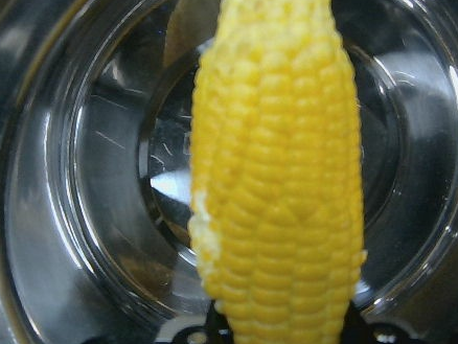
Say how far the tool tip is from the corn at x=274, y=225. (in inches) ~2.5 in
